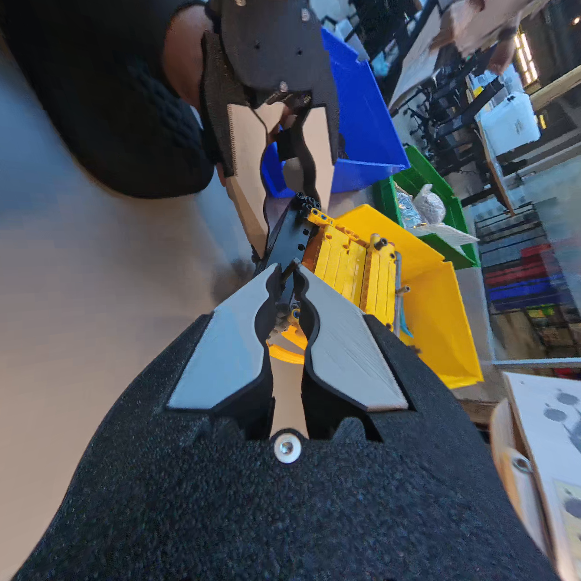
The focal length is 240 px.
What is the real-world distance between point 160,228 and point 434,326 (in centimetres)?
47.0

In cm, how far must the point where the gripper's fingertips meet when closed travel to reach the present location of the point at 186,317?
12.6

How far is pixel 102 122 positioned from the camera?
7.98 inches

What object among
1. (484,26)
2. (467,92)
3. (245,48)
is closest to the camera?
(245,48)

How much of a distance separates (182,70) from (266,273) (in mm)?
165

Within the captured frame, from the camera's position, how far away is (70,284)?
17.8 centimetres

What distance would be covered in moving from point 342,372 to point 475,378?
17.47 inches

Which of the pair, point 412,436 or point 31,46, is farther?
point 31,46

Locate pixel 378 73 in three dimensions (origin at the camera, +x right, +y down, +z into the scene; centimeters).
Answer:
(60.6, -150.3, 168.5)

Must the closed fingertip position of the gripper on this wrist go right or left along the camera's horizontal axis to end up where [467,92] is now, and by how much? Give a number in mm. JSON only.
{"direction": "right", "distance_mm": 2538}

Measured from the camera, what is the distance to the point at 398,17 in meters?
2.043

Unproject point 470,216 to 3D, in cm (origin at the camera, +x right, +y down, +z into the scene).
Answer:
(361.1, -148.2, 490.1)

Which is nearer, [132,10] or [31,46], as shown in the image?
[132,10]

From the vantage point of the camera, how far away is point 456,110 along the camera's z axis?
3.432 metres

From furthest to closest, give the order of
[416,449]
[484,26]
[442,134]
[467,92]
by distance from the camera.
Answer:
[467,92], [442,134], [484,26], [416,449]

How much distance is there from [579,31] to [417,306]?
7188 mm

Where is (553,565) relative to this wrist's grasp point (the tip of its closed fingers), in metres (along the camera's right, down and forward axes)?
(0.184, 0.206, 0.017)

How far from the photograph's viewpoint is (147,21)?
0.544ft

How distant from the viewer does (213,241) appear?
0.868 feet

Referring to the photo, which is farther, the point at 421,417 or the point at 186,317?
the point at 186,317

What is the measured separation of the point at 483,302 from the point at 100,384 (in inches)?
189.36

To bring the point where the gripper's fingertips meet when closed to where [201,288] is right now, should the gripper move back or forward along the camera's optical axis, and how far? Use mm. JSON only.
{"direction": "forward", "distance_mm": 88}

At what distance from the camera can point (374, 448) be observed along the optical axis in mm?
52

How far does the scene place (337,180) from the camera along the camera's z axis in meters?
0.358

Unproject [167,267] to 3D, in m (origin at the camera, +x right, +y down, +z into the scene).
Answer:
(-0.114, -0.021, 0.226)

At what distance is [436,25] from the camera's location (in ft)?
3.696

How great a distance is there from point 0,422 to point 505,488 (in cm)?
37.1
